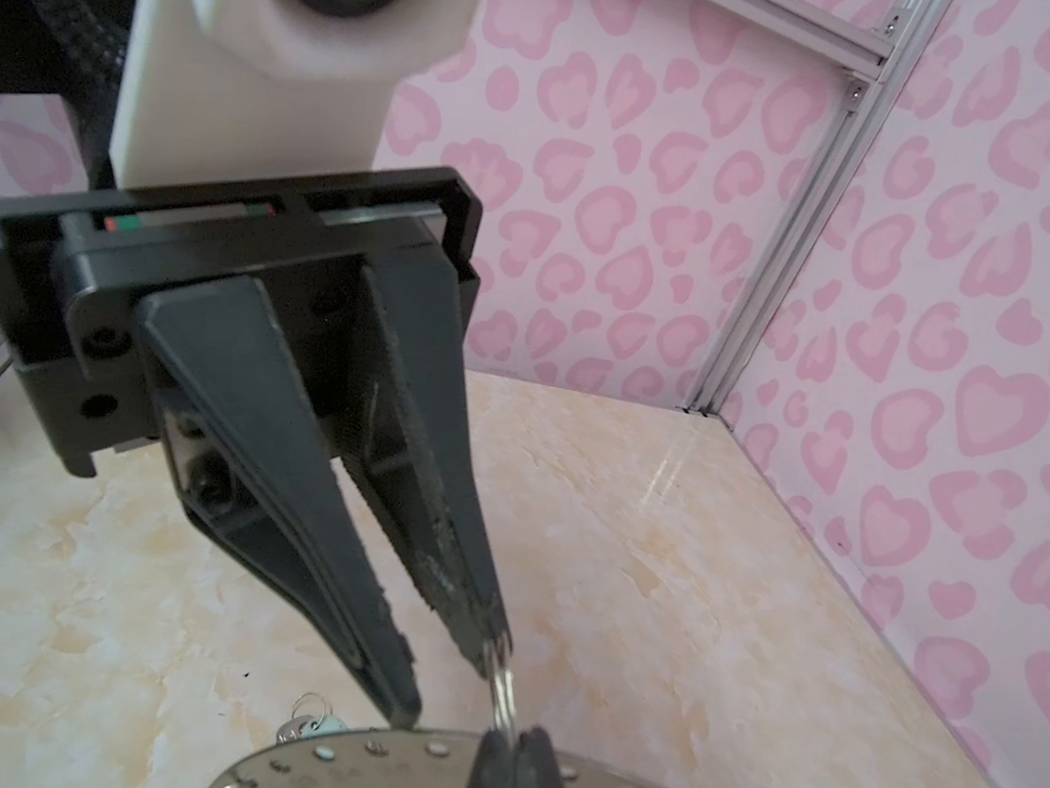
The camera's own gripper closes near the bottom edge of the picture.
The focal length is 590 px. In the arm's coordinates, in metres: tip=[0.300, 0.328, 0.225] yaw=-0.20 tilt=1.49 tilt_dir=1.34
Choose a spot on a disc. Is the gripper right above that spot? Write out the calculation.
Disc: at (324, 785)
Spot straight below the gripper: below the picture
Offset right in the picture ≈ -0.028 m
Offset up in the picture ≈ 0.010 m
Picture right, in the arm's axes = (cos(yaw), sin(yaw)) = (cos(-0.20), sin(-0.20)) = (0.980, -0.199)
Picture up, in the arm's axes = (-sin(yaw), cos(yaw)) = (0.199, 0.980)
Move = offset right × picture right + offset up × picture up = -0.028 × (0.980, -0.199) + 0.010 × (0.199, 0.980) = (-0.025, 0.015) m
Goal = tip + move = (0.300, 0.328) + (-0.025, 0.015) = (0.275, 0.343) m
Distance to move = √((-0.025)² + 0.015²) = 0.029 m
Lined up (within 0.02 m)? 0.029 ≥ 0.02, so no
